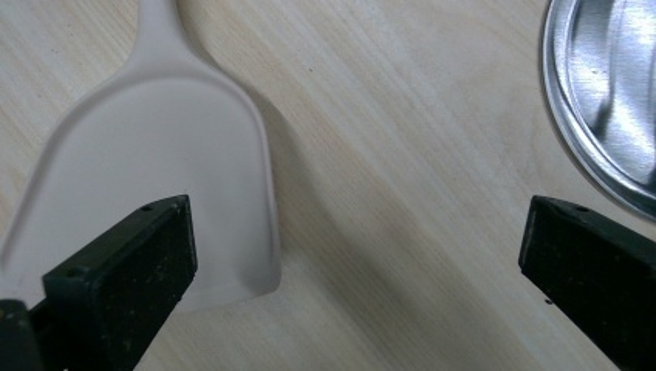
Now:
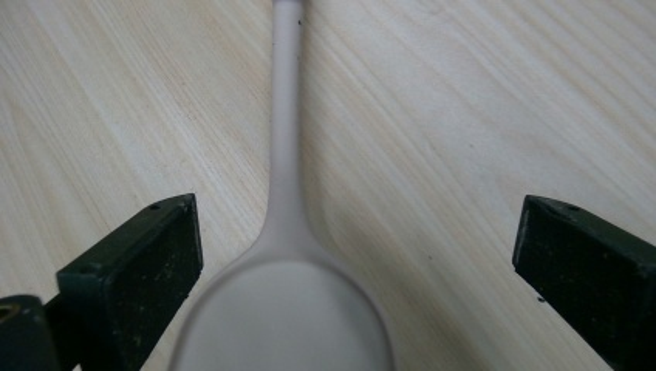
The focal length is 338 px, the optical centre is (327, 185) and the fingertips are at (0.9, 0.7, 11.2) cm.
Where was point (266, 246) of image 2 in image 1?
[139, 63]
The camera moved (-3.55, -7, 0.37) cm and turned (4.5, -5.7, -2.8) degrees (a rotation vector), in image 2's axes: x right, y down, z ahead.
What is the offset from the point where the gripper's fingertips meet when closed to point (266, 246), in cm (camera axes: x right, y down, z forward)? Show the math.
Match in image 1: (139, 63)
Lens distortion: small
With the camera's turn undone = (139, 63) rotated by (-4.5, 5.7, 2.8) degrees = (190, 90)
Parallax in y = 90 - 246 = -156 px
Pixels from centre = 90 - 185 = -95 px
Depth = (focal length * move down - pixels from centre * move ahead) / parallax = (338 * (-7) - (-95) * 0.37) / (-156) = (-2366 - (-35.15)) / (-156) = -2330.85 / (-156) = 14.9 cm
Right of the camera = (x - centre x) * depth / focal length = (266 - 327) * 14.9 / 338 = -2.7 cm
Down from the camera = (y - centre y) * depth / focal length = (246 - 185) * 14.9 / 338 = 2.7 cm
Offset = (right, down, depth) - fingertips = (-2.7, 2.7, 14.9) - (0.9, 0.7, 11.2) = (-3.6, 2.0, 3.7) cm
Between the fingers? no
